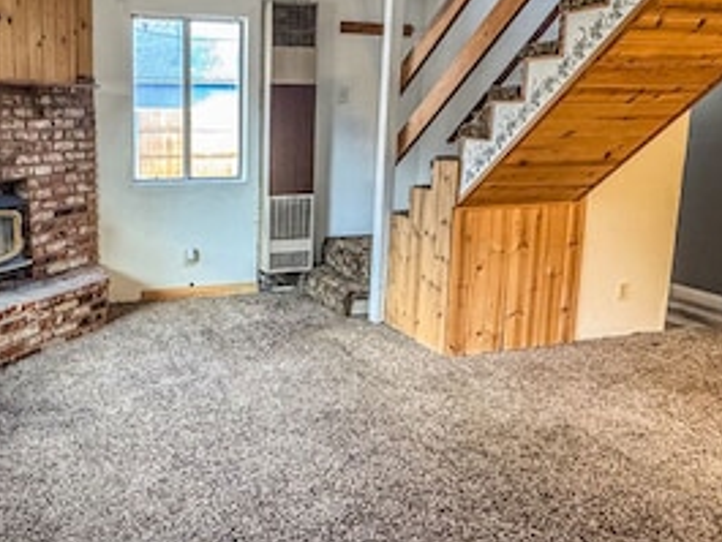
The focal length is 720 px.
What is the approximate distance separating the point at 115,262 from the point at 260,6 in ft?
6.85

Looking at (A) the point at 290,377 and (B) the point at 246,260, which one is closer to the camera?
(A) the point at 290,377

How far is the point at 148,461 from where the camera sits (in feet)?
9.19

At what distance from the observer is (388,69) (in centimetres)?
441

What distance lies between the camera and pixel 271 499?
262 cm

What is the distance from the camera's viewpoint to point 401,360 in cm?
413

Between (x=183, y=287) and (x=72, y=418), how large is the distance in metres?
2.14

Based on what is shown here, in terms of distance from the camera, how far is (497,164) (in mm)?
3731

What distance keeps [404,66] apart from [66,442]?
2.96 metres

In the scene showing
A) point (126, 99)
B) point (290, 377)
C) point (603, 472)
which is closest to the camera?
point (603, 472)

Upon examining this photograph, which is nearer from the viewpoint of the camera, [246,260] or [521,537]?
[521,537]

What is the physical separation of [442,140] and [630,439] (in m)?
2.61

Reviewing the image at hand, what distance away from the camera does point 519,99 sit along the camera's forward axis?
3480mm

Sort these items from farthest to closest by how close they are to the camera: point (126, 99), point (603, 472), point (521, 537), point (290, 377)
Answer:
1. point (126, 99)
2. point (290, 377)
3. point (603, 472)
4. point (521, 537)

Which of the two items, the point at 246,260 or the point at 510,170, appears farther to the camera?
the point at 246,260

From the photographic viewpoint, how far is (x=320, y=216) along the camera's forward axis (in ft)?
18.3

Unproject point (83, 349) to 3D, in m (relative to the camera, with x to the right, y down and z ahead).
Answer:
(-1.62, 0.45, 3.95)

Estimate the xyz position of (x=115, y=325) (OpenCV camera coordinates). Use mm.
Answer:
(-1598, 342, 4423)

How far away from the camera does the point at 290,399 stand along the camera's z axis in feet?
11.4

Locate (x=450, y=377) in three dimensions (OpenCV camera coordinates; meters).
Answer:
(0.42, 0.54, 3.95)

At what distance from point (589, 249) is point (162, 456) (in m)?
2.91

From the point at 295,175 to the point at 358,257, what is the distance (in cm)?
74

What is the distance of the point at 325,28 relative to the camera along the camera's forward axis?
17.3 feet
